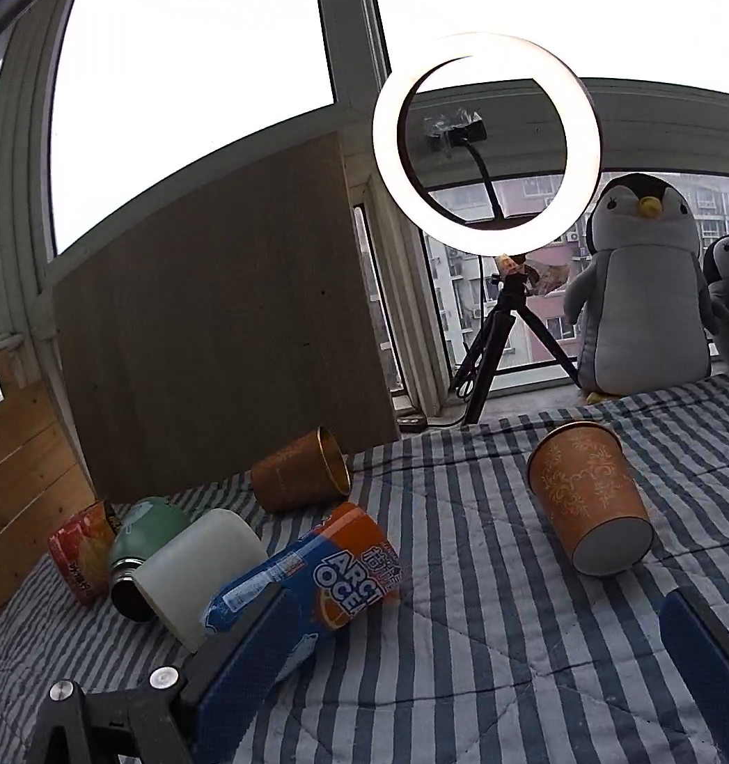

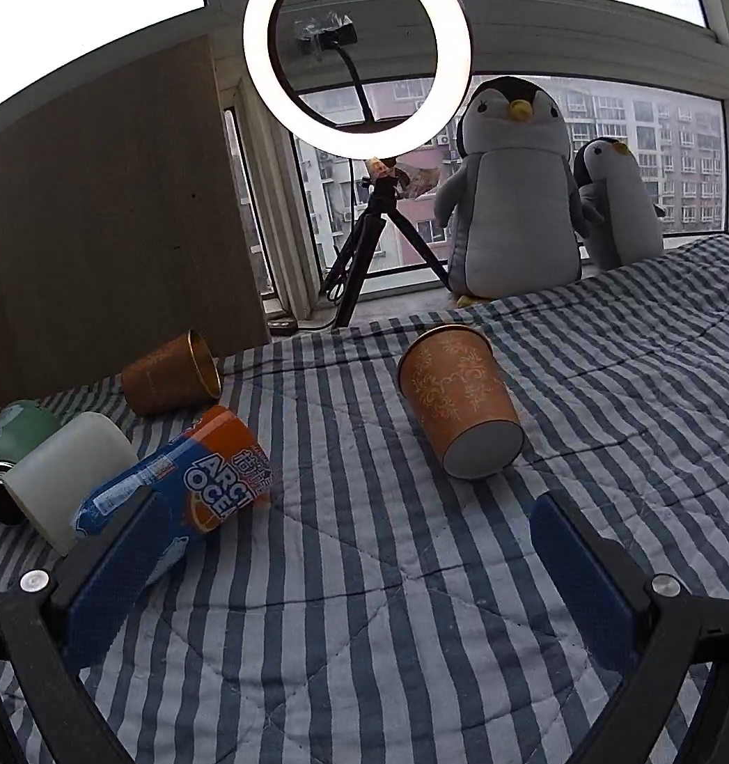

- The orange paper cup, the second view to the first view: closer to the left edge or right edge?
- Right edge
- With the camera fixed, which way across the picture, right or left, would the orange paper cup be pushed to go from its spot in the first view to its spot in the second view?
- Left
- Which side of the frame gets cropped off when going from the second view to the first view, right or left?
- Right
